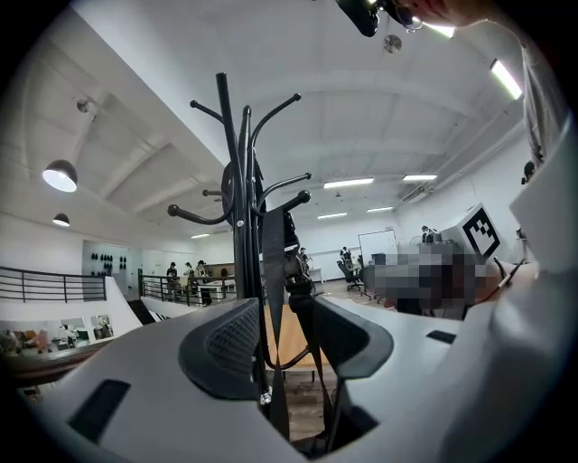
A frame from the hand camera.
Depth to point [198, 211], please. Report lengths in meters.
4.23 m.
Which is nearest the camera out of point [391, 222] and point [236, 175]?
Point [236, 175].
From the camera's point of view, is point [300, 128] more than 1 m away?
Yes.
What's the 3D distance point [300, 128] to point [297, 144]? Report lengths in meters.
0.37 m.
